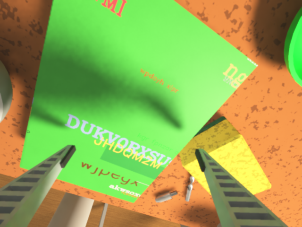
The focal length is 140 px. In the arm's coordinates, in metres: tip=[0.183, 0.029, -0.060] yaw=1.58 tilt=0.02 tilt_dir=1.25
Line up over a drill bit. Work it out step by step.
Drill bit: at (189, 188)
Spot straight below the gripper: (137, 135)
Error right in the image ~ 0.073 m
Error up in the image ~ -0.118 m
Image right, in the arm's axes = (cos(yaw), sin(yaw)) = (cos(1.58), sin(1.58)) = (-0.009, 1.000)
Image up, in the arm's axes = (-sin(yaw), cos(yaw)) = (-1.000, -0.009)
Move = error right * image right + error up * image up = 0.073 * (-0.009, 1.000) + (-0.118) * (-1.000, -0.009) = (0.117, 0.074) m
Goal = tip + move = (0.183, 0.029) + (0.117, 0.074) = (0.300, 0.103) m
Distance to move = sqrt(0.117**2 + 0.074**2) = 0.138 m
Already lined up (within 0.02 m)? 0.138 >= 0.02, so no
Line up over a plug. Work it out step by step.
Plug: at (165, 196)
Spot straight below the gripper: (137, 135)
Error right in the image ~ 0.039 m
Error up in the image ~ -0.132 m
Image right, in the arm's axes = (cos(yaw), sin(yaw)) = (cos(1.58), sin(1.58)) = (-0.009, 1.000)
Image up, in the arm's axes = (-sin(yaw), cos(yaw)) = (-1.000, -0.009)
Move = error right * image right + error up * image up = 0.039 * (-0.009, 1.000) + (-0.132) * (-1.000, -0.009) = (0.132, 0.040) m
Goal = tip + move = (0.183, 0.029) + (0.132, 0.040) = (0.315, 0.069) m
Distance to move = sqrt(0.132**2 + 0.040**2) = 0.138 m
Already lined up (within 0.02 m)? 0.138 >= 0.02, so no
